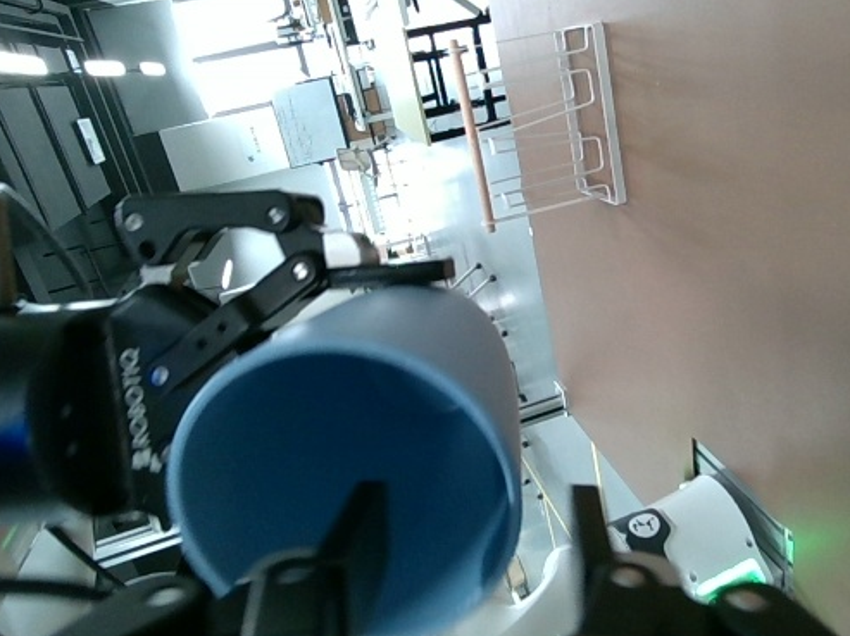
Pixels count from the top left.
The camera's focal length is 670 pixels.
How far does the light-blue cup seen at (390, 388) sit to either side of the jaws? 33 millimetres to the left
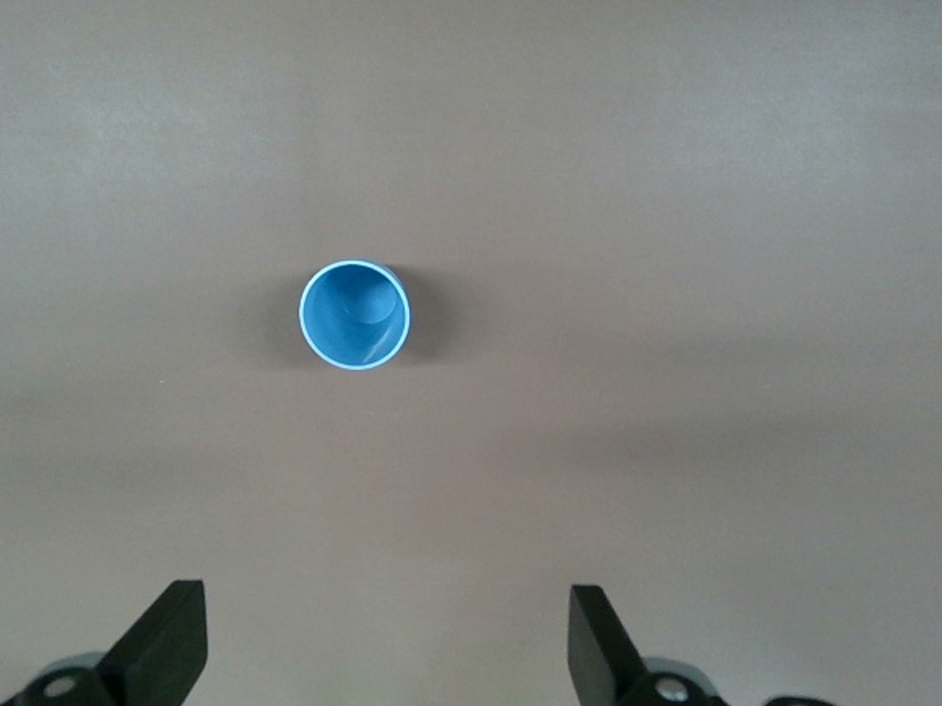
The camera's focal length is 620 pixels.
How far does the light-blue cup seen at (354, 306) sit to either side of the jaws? 56 millimetres to the left
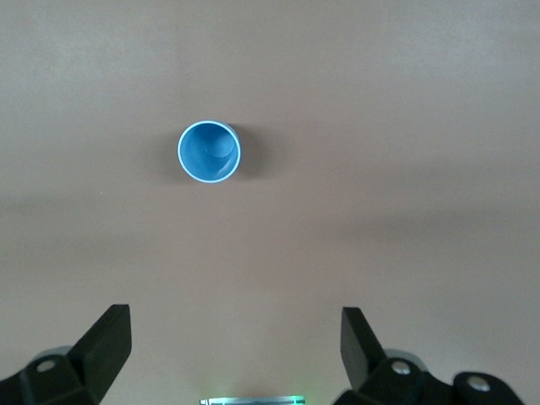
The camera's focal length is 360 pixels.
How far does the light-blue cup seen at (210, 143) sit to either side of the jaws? 67 millimetres to the left
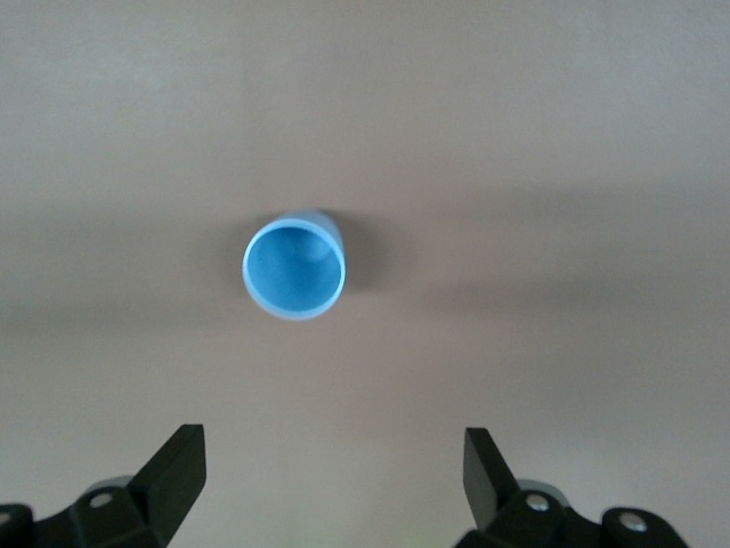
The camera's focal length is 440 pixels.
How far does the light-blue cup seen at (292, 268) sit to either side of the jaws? 60 millimetres to the left
